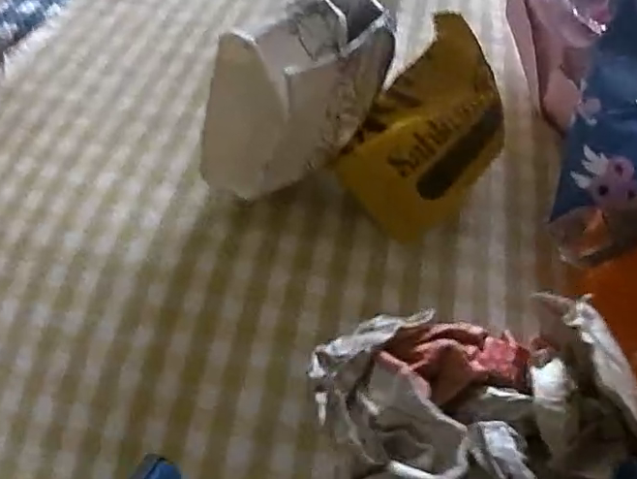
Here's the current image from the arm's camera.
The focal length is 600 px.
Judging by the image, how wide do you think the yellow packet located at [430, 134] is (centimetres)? Around 3.6 cm, I'd say.
